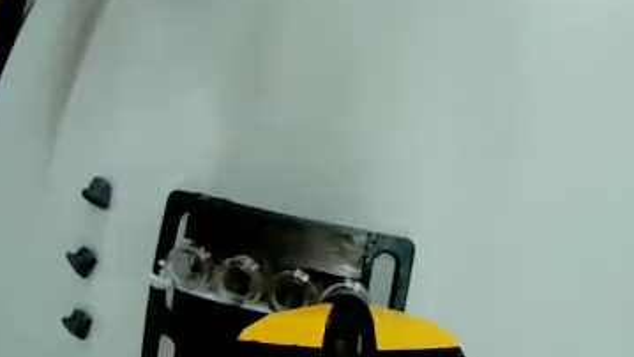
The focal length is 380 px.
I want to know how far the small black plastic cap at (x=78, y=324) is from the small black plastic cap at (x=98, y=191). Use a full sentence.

A string stretched from the small black plastic cap at (x=78, y=324) to the small black plastic cap at (x=98, y=191) would measure 0.084 m.

